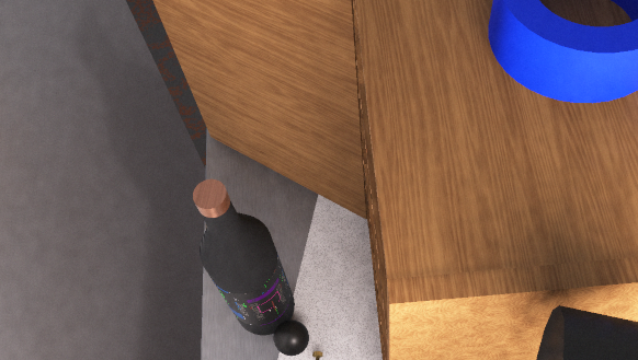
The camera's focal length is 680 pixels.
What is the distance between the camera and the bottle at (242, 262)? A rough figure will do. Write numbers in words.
Twenty-six inches
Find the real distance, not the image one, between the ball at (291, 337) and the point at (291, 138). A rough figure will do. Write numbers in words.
Nine inches
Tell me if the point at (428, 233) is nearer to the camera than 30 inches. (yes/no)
Yes
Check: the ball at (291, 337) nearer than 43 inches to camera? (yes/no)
Yes
